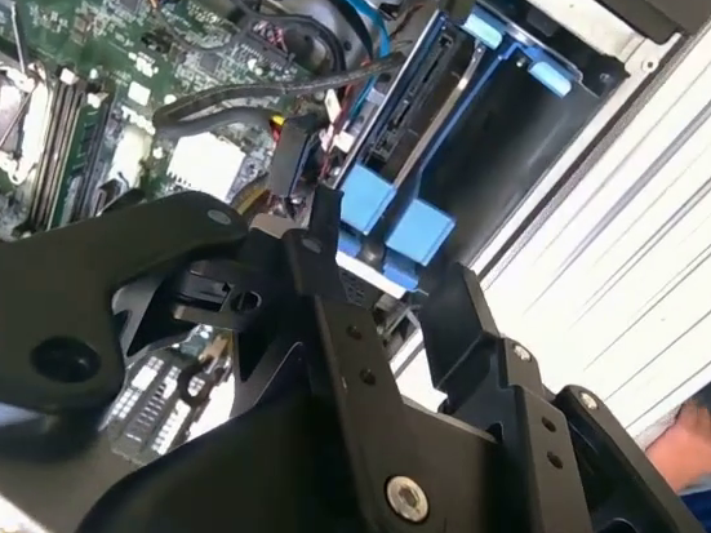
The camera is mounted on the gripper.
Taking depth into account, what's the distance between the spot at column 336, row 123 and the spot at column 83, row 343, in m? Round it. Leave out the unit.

0.24

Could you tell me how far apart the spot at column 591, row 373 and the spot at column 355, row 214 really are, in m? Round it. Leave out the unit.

0.31

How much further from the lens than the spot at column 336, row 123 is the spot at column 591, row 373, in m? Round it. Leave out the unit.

0.14

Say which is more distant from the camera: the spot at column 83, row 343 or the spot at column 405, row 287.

spot at column 405, row 287

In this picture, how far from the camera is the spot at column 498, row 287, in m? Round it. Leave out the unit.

0.41

